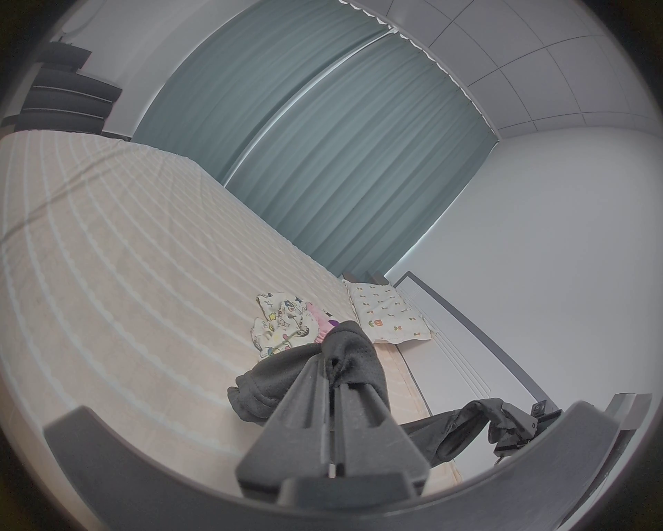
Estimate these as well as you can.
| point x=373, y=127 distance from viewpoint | 137 cm. |
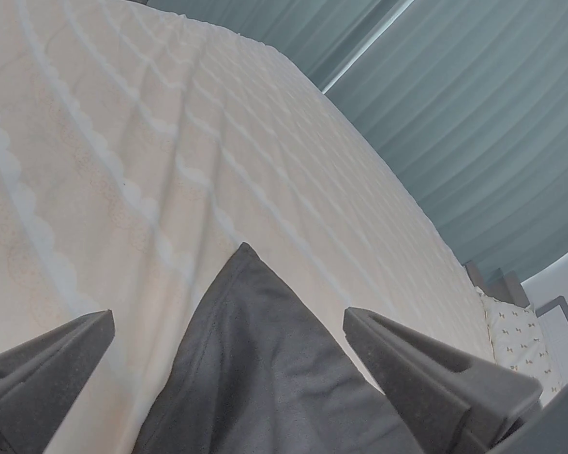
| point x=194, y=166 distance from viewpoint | 23 cm. |
